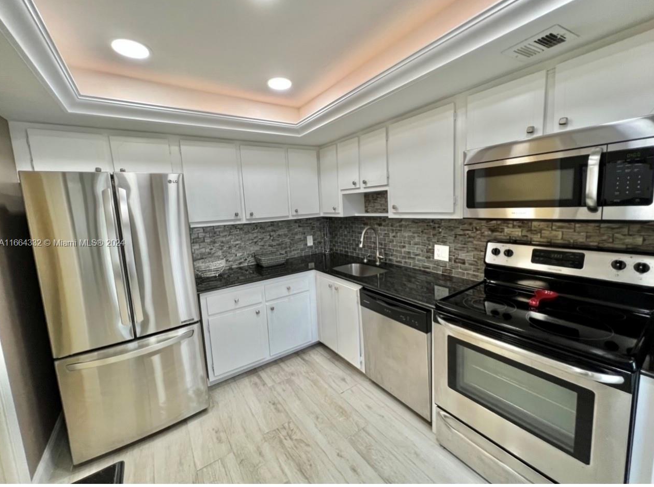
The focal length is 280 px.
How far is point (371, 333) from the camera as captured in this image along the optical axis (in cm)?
217

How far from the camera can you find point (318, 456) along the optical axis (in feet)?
5.72

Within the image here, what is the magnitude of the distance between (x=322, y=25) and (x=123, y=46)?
111 centimetres

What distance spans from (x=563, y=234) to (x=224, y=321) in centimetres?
250

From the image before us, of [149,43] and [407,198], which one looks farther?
[407,198]

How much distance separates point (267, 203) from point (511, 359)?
2.31 metres

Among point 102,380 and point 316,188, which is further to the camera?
point 316,188

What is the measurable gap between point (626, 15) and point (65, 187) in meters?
2.72

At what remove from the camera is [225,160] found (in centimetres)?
255

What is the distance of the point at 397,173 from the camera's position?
2.18m

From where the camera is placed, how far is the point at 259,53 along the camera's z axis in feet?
5.47

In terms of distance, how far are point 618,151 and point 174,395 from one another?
2.86 m

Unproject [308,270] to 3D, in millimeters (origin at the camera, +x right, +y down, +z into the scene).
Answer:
(-187, 274, 2801)

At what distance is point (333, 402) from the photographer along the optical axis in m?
2.19

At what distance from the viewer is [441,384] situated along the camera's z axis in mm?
1657

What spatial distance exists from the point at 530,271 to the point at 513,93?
1.00 metres

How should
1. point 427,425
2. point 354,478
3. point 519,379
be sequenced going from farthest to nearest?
point 427,425, point 354,478, point 519,379

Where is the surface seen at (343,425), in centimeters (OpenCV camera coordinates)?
(12, 130, 197)

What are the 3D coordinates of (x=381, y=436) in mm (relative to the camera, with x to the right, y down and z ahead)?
(370, 1300, 1855)

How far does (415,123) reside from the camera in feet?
6.56

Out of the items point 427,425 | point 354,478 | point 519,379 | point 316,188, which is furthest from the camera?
point 316,188

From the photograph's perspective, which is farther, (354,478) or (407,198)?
(407,198)

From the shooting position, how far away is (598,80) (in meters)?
1.20
